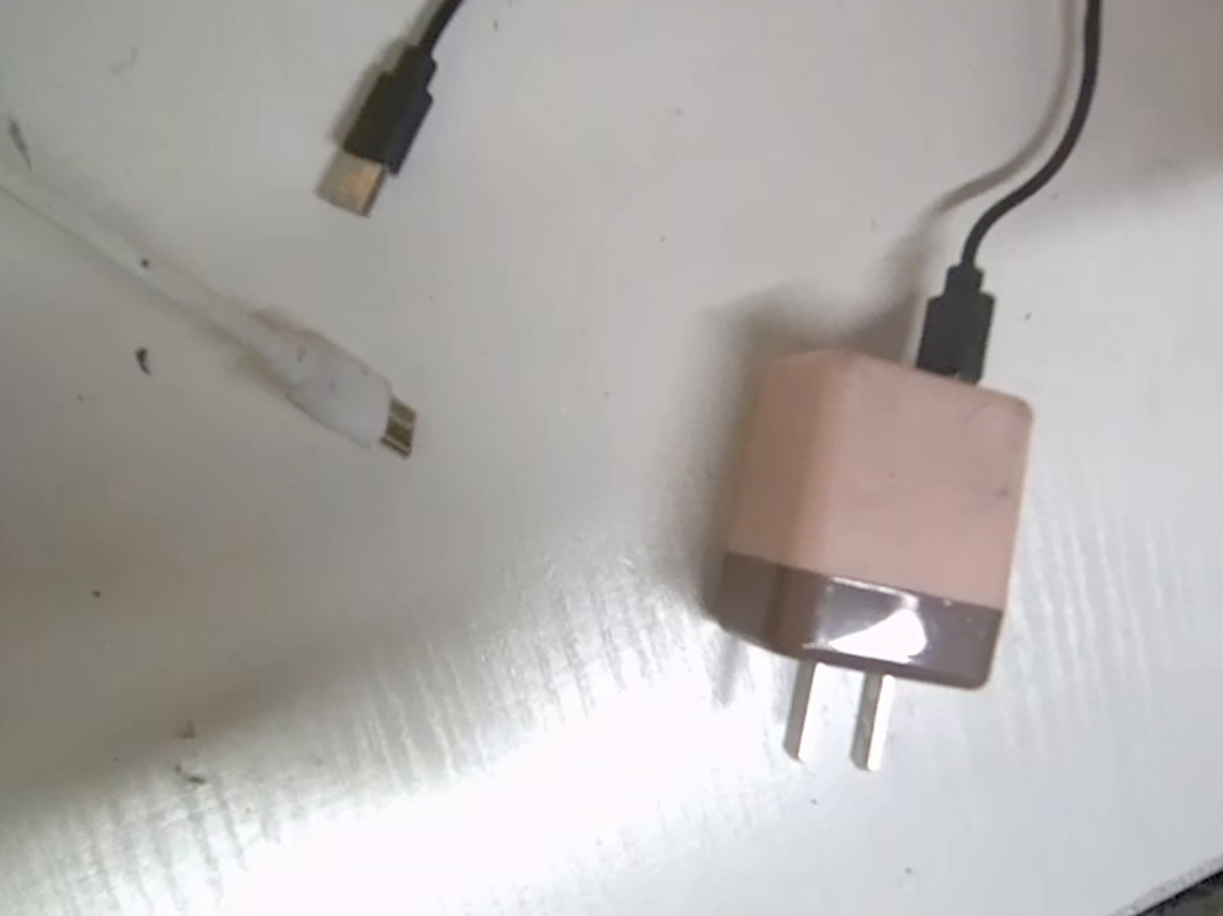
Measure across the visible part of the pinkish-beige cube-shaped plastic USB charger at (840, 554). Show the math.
Actual size ≈ 4.4 cm
Edges: (728, 535), (1008, 584)
Size in pixels = sqrt((1008 - 728)^2 + (584 - 535)^2) = 284 px
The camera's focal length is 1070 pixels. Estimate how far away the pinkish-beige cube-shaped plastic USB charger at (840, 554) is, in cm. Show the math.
Distance = focal length * actual size / size in pixels = 1070 * 4.4 / 284 = 16.6 cm
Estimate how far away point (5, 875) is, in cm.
15.5
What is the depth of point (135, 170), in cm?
15.2
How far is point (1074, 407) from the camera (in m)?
0.198
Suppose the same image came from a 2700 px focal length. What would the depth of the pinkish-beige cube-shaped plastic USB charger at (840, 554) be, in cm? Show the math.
Distance = focal length * actual size / size in pixels = 2700 * 4.4 / 284 = 41.8 cm
